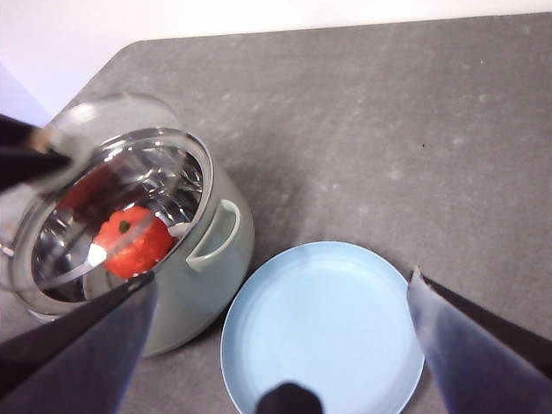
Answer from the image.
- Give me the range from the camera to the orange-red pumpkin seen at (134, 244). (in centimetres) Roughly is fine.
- The orange-red pumpkin seen at (134, 244) sits about 42cm away.
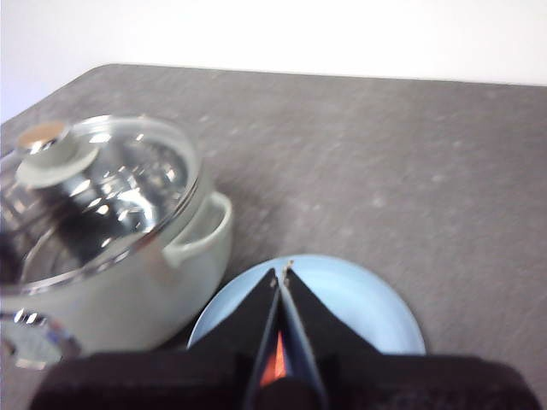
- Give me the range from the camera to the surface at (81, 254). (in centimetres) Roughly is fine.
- The surface at (81, 254) sits about 44cm away.
